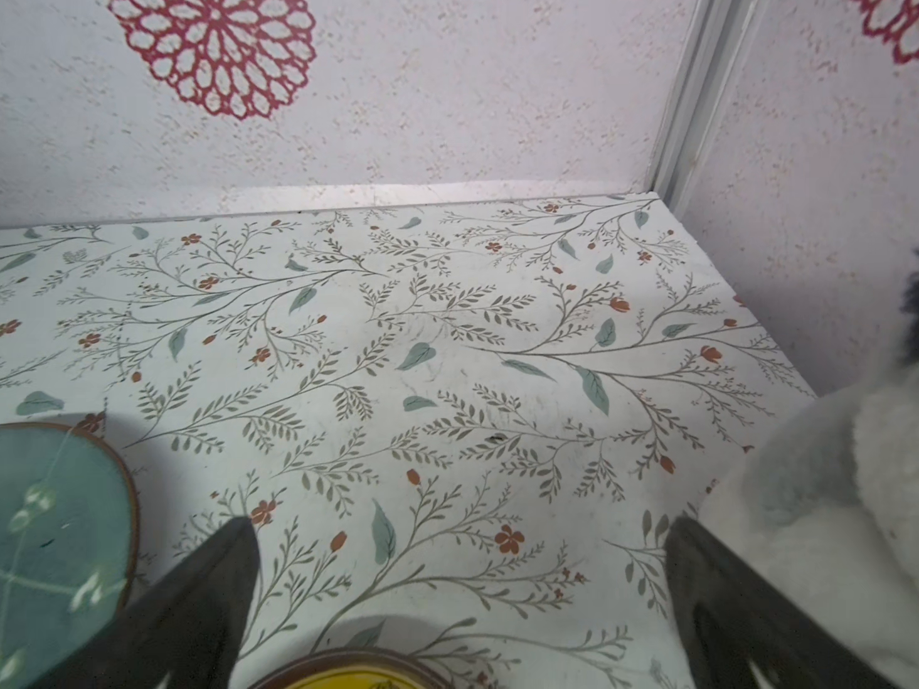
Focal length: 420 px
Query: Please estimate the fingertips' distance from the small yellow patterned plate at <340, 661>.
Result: I'd put it at 14.7 centimeters.
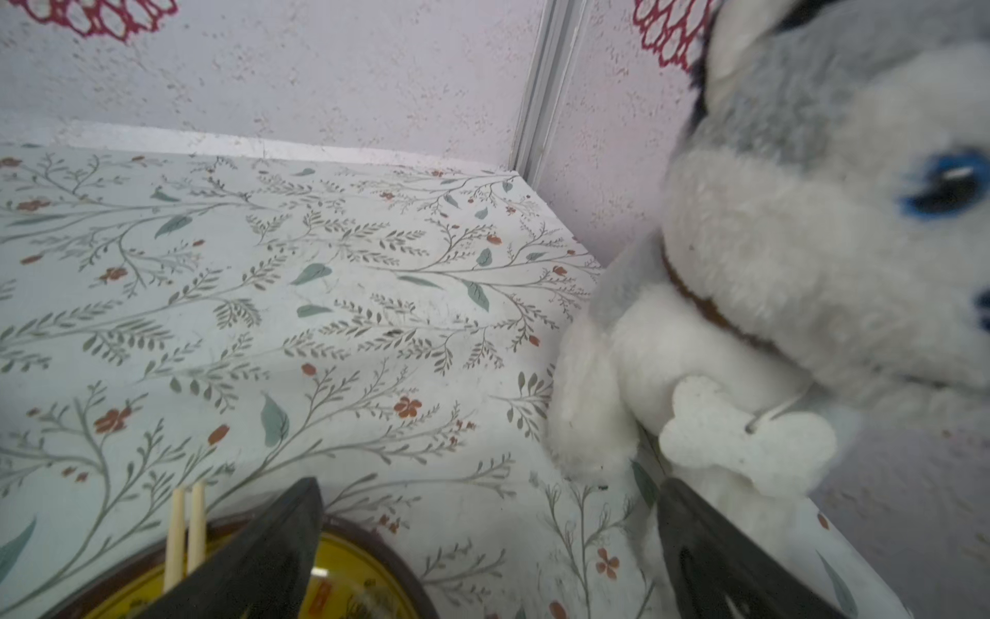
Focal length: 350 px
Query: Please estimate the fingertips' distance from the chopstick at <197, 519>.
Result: I'd put it at 13.2 centimeters.
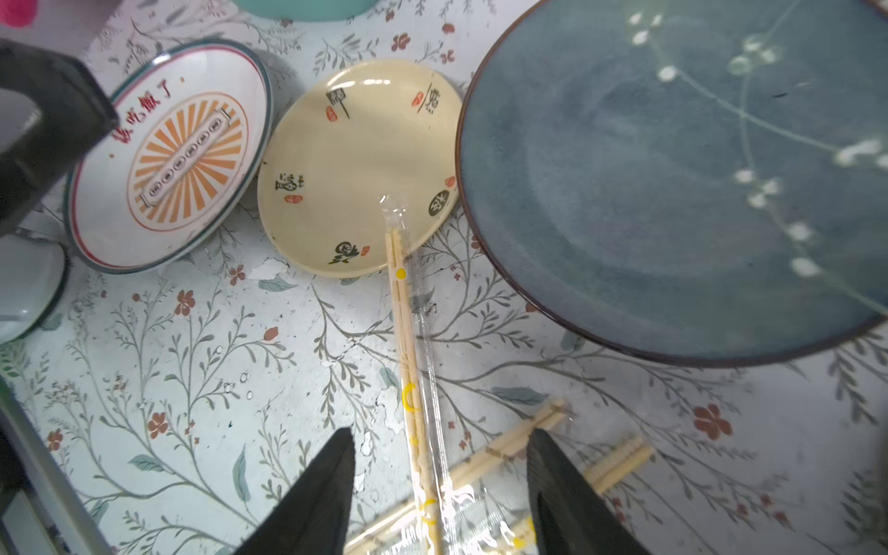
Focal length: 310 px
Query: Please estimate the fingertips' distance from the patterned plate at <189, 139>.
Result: I'd put it at 32.3 centimeters.
